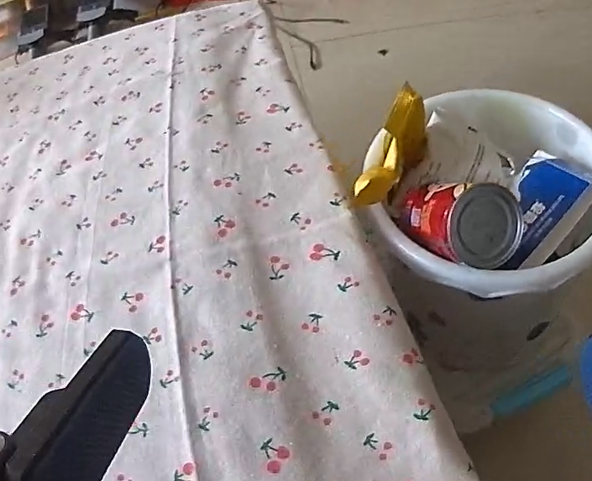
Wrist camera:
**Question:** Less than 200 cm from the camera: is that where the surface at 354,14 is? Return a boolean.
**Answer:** True

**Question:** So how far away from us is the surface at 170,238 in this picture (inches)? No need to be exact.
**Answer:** About 13 in.

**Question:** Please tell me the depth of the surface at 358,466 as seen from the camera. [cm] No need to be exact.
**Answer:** I'd estimate 23 cm.

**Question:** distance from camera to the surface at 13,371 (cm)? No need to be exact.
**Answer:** I'd estimate 29 cm.

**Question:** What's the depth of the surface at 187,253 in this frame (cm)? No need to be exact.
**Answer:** Close to 32 cm.

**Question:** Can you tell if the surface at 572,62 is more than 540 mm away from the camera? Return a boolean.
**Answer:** True

